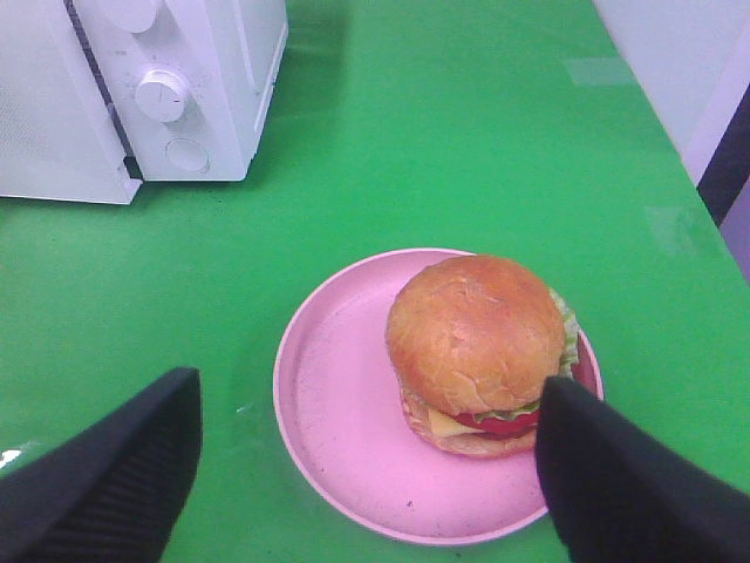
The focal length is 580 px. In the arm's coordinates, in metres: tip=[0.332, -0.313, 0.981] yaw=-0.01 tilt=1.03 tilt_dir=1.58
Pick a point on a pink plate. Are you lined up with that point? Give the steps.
Pink plate: at (415, 493)
Where the gripper would land, going straight down: below the image
Gap right in the image ≈ 0.021 m
Gap up in the image ≈ 0.057 m
Image right, in the arm's axes = (cos(yaw), sin(yaw)) = (cos(-0.01), sin(-0.01)) = (1.000, -0.010)
Image up, in the arm's axes = (-sin(yaw), cos(yaw)) = (0.010, 1.000)
Move = gap right × image right + gap up × image up = 0.021 × (1.000, -0.010) + 0.057 × (0.010, 1.000) = (0.022, 0.057) m
Target = tip + move = (0.332, -0.313) + (0.022, 0.057) = (0.354, -0.256) m
Length of the move = √(0.022² + 0.057²) = 0.061 m
Lined up (within 0.02 m)? 0.061 ≥ 0.02, so no
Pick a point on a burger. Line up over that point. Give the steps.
Burger: at (477, 331)
Where the gripper would land, going straight down: below the image
Gap right in the image ≈ 0.053 m
Gap up in the image ≈ 0.112 m
Image right, in the arm's axes = (cos(yaw), sin(yaw)) = (cos(-0.01), sin(-0.01)) = (1.000, -0.010)
Image up, in the arm's axes = (-sin(yaw), cos(yaw)) = (0.010, 1.000)
Move = gap right × image right + gap up × image up = 0.053 × (1.000, -0.010) + 0.112 × (0.010, 1.000) = (0.054, 0.111) m
Target = tip + move = (0.332, -0.313) + (0.054, 0.111) = (0.386, -0.202) m
Length of the move = √(0.054² + 0.111²) = 0.123 m
Lined up before moving (within 0.02 m)? 0.123 ≥ 0.02, so no
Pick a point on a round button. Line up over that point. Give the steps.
Round button: at (162, 94)
Where the gripper would land, going straight down: below the image
Gap right in the image ≈ -0.161 m
Gap up in the image ≈ 0.328 m
Image right, in the arm's axes = (cos(yaw), sin(yaw)) = (cos(-0.01), sin(-0.01)) = (1.000, -0.010)
Image up, in the arm's axes = (-sin(yaw), cos(yaw)) = (0.010, 1.000)
Move = gap right × image right + gap up × image up = -0.161 × (1.000, -0.010) + 0.328 × (0.010, 1.000) = (-0.158, 0.330) m
Target = tip + move = (0.332, -0.313) + (-0.158, 0.330) = (0.174, 0.017) m
Length of the move = √((-0.158)² + 0.330²) = 0.366 m
Lined up before moving (within 0.02 m)? 0.366 ≥ 0.02, so no
